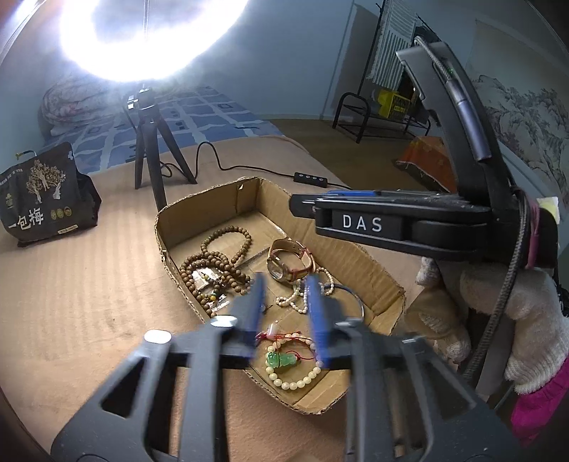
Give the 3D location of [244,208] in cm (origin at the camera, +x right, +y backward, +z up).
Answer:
(-6.2, -33.0, 2.4)

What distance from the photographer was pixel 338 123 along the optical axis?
1965 millimetres

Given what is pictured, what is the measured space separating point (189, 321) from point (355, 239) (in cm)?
20.2

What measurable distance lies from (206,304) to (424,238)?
0.216 metres

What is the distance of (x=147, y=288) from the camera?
0.219 m

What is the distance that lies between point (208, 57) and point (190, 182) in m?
1.337

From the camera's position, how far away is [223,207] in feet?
0.986

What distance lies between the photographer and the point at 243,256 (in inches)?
10.76

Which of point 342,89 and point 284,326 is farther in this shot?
point 342,89

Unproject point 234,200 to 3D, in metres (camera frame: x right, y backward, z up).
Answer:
(-0.073, -0.309, 0.035)

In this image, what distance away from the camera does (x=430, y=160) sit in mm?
1247

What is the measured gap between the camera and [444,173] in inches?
47.00

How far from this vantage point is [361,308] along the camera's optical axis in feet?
0.800

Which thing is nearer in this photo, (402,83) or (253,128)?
(253,128)

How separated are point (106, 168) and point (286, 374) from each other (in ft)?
1.848

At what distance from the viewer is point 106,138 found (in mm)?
505

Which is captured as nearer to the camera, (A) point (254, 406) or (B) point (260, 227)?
(A) point (254, 406)
